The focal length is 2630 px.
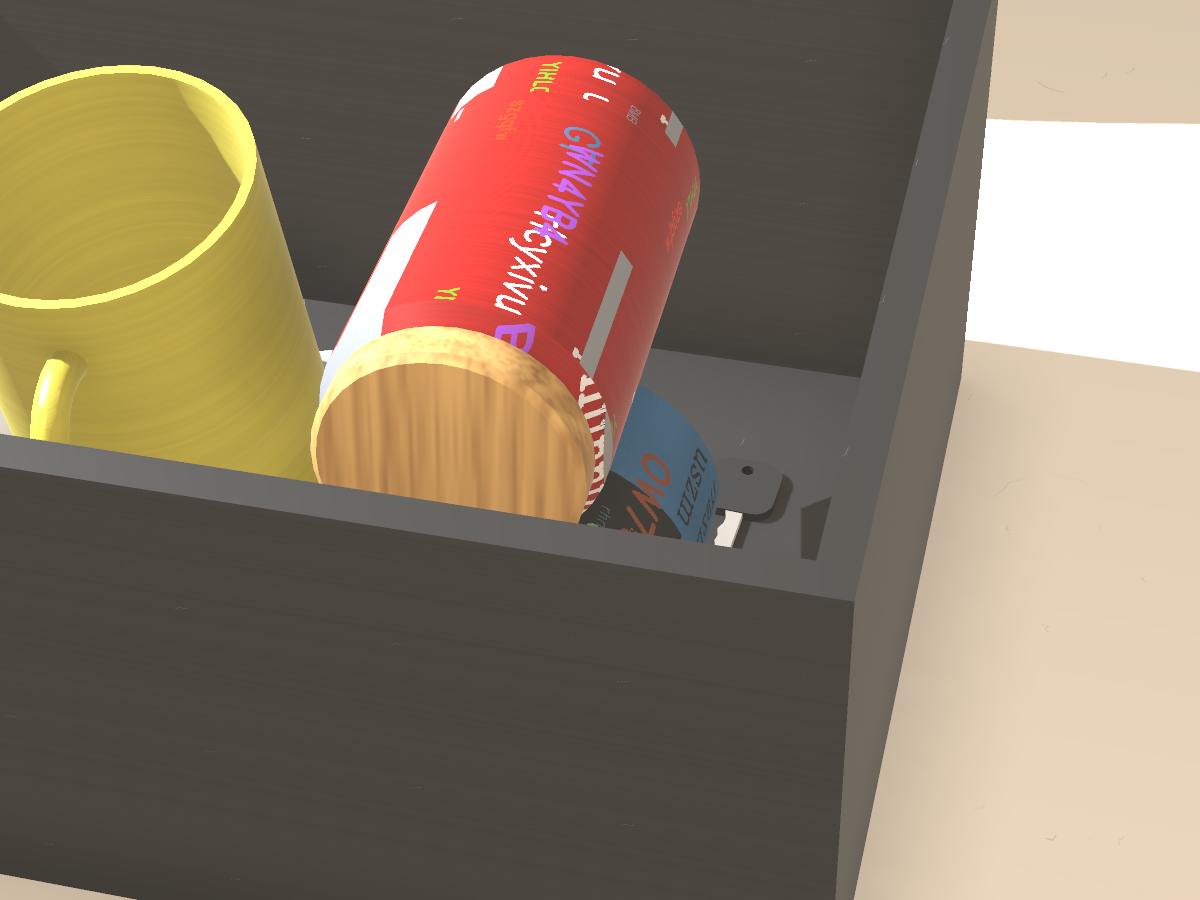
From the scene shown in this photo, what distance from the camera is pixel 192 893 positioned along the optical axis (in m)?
0.728

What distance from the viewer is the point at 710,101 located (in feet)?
2.663

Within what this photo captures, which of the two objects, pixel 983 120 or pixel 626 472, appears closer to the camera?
pixel 626 472

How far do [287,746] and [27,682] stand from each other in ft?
0.229

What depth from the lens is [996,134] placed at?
3.193ft

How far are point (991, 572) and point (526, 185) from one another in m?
0.218

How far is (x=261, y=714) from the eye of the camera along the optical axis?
663 millimetres

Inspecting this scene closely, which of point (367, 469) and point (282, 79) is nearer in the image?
point (367, 469)

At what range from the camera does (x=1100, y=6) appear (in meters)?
1.029

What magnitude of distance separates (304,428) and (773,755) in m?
0.193

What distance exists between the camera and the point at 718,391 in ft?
2.869

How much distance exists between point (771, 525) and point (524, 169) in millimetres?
182

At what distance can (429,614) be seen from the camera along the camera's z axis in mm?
620

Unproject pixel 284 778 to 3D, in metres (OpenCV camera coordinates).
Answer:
(-0.081, 0.085, 0.680)

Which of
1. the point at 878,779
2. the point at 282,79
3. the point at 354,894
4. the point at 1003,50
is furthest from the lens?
the point at 1003,50

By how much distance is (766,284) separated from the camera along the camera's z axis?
2.816 feet

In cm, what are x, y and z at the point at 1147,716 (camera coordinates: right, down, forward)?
(16.1, 7.8, 77.5)
